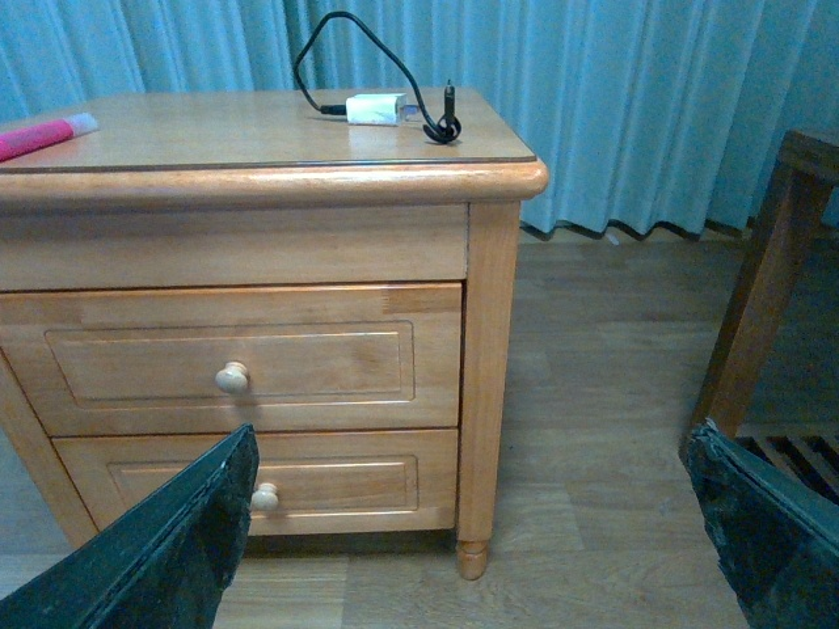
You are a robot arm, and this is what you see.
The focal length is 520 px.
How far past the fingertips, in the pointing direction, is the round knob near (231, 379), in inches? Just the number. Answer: 10.3
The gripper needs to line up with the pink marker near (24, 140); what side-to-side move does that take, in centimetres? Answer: 30.0 left
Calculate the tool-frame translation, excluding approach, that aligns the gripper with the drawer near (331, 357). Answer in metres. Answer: 0.082 left, then 0.171 down
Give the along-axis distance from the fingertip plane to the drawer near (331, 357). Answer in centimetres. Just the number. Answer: 28.2
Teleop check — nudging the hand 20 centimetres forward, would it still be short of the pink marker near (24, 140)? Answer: Yes
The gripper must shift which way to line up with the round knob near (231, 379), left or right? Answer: left
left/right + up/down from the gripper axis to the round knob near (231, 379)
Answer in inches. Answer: 6.3 left, then 7.1 down
